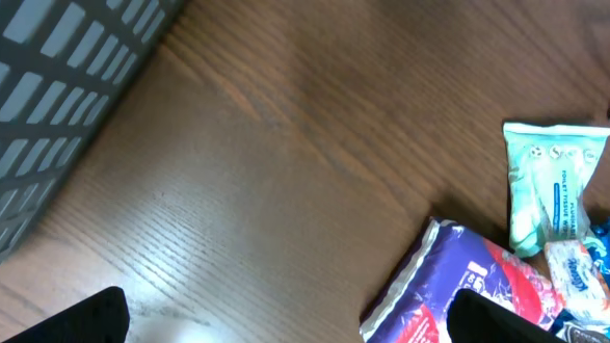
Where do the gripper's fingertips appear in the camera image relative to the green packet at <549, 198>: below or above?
below
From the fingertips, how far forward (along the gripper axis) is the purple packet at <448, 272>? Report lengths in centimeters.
14.1 cm
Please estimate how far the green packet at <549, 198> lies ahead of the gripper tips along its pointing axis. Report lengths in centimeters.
18.9 cm
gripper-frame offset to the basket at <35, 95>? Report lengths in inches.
5.1 in to the left; 1.6 in up; 4.1 in forward
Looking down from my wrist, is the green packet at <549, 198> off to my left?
nope
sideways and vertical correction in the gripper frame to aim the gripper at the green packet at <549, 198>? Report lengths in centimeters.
23.0 cm to the right; 6.4 cm down
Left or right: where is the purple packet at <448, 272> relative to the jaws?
right
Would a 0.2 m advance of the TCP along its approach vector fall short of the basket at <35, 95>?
nope
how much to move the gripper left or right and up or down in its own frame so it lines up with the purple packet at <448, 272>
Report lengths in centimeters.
13.0 cm to the right; 10.7 cm down
